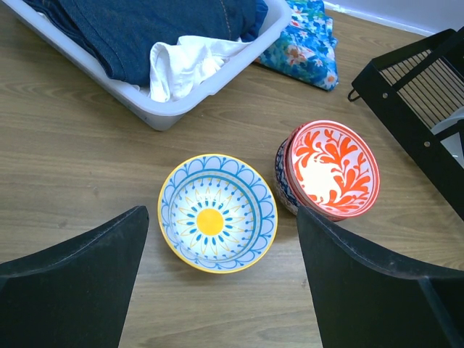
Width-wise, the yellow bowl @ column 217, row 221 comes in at 4.7 inches.
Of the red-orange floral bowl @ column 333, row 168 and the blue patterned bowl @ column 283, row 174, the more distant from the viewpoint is the red-orange floral bowl.
